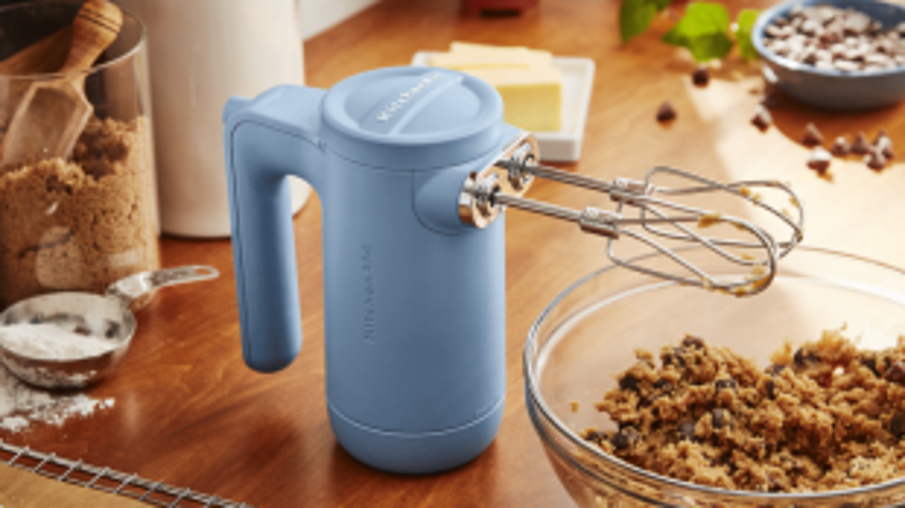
(1) Tell me the actual length of the blue hand mixer. I need it in cm.
Solution: about 27 centimetres
(2) how far between the white plate at pixel [570, 109] and the metal measuring spoon at pixel [83, 328]
I need it in cm.
Solution: about 39 centimetres
(3) How distant is the glass canister with brown sugar at pixel [56, 147] from the blue hand mixer at pixel [436, 249]? I need it in cm.
Solution: about 25 centimetres
